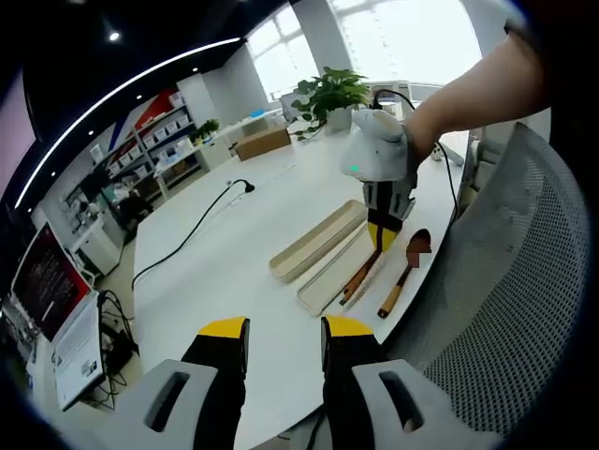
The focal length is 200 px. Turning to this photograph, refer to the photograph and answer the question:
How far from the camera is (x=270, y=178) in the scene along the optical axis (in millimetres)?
717

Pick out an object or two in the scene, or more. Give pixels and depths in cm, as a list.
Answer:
- white table (225,244): 49.3 cm

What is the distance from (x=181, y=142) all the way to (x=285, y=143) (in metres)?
2.93

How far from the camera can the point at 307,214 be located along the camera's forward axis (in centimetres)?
48.1

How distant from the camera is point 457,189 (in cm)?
37.5

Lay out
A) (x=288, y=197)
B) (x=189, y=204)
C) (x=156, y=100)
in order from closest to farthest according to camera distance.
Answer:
(x=288, y=197) → (x=189, y=204) → (x=156, y=100)

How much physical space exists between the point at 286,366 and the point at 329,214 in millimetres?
334

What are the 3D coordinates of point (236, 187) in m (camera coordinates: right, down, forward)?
(-0.236, -0.161, 0.768)

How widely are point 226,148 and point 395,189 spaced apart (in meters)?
3.10

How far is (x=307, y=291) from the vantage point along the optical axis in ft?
1.05

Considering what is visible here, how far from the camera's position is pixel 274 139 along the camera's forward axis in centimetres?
98.3

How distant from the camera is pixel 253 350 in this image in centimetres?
26.0

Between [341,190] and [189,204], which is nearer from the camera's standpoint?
[341,190]

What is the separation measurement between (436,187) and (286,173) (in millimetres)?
505

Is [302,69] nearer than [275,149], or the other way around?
[275,149]

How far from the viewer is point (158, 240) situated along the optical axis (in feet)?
2.14

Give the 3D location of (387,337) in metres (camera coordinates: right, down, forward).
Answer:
(0.128, 0.152, 0.219)

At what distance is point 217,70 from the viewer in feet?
13.32
